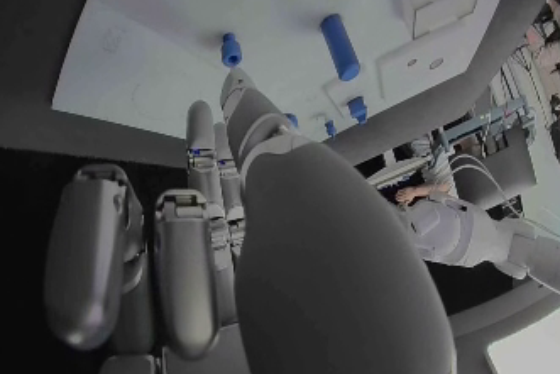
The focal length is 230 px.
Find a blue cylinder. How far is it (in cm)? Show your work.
Location: (342, 49)
Endpoints: (328, 16), (351, 77)
Apparent size = sqrt((351 - 328)**2 + (77 - 16)**2) = 65 px
True size ~ 4.1 cm
Distance = focal length * true size / apparent size = 230 * 4.1 / 65 = 14.5 cm
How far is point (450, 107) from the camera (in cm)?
47.8
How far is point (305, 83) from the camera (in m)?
0.23
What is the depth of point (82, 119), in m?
0.15
